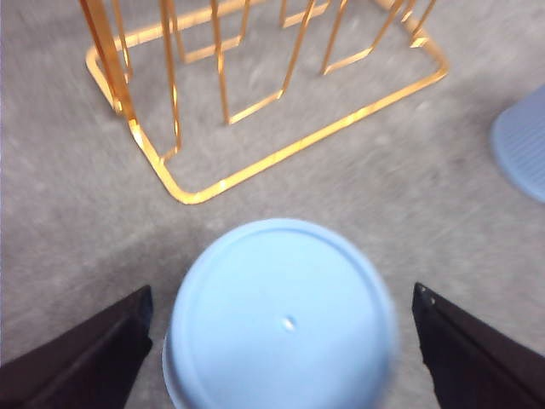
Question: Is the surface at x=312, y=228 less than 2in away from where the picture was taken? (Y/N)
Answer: N

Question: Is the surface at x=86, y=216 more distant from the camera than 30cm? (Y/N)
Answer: N

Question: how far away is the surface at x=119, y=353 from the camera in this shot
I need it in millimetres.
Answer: 100

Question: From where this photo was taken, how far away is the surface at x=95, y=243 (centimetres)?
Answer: 20.7

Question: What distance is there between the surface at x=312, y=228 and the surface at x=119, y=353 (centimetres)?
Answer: 6.0

